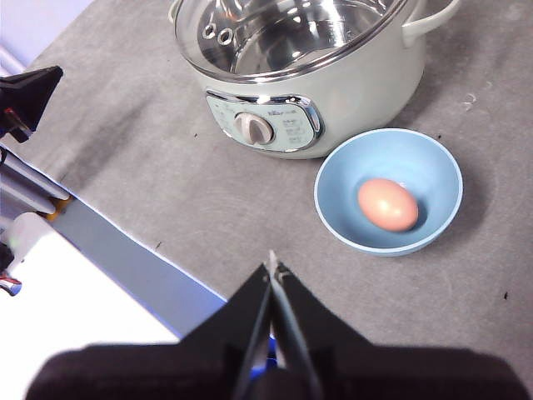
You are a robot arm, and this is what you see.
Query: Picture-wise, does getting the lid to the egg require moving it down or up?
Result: down
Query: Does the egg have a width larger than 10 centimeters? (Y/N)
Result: N
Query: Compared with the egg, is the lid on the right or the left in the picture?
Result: left
